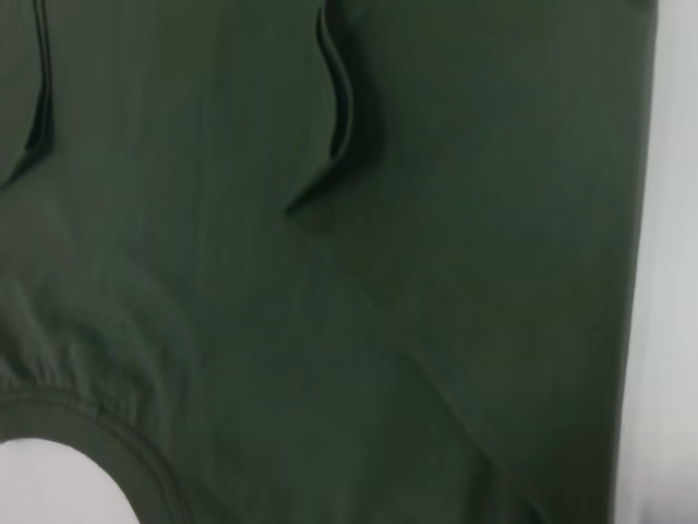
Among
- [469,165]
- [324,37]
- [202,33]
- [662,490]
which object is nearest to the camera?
[662,490]

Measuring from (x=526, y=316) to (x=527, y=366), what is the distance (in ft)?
0.052

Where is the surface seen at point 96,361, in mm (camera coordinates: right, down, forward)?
(-130, 49, 335)

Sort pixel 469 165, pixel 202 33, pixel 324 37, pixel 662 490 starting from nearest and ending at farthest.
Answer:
pixel 662 490
pixel 469 165
pixel 324 37
pixel 202 33

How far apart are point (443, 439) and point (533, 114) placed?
0.369 feet

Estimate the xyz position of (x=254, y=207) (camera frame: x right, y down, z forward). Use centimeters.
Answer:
(-4.3, -2.4, 28.3)

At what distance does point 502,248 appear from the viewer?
0.710 ft

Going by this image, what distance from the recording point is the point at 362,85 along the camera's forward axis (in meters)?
0.255

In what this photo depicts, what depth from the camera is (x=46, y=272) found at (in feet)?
1.194

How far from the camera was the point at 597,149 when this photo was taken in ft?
0.667

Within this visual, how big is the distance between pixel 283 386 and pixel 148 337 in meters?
0.085

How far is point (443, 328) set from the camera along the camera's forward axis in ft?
0.751

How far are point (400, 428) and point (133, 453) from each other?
15.0 cm

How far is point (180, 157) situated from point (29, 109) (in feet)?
0.446

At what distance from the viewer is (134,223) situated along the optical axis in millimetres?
329

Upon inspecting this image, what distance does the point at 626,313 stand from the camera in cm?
19.7

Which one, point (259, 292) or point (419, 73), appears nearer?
point (419, 73)

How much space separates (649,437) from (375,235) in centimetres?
11.2

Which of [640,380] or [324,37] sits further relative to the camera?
[324,37]

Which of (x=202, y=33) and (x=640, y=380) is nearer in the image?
(x=640, y=380)

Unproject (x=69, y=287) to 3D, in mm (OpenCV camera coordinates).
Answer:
(-151, 12, 352)

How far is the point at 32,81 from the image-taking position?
39.0cm

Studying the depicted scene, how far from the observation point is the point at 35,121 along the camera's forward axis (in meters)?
0.384
